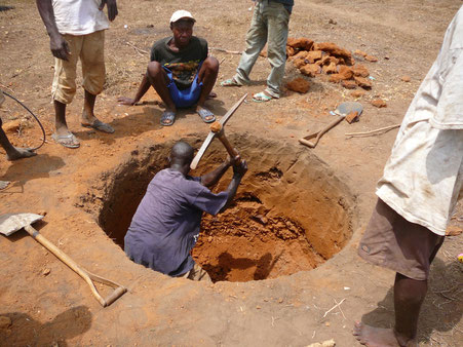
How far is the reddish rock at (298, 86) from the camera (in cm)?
525.2
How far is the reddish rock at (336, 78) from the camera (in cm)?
550.4
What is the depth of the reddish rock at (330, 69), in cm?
571.9
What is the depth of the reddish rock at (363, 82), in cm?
540.2
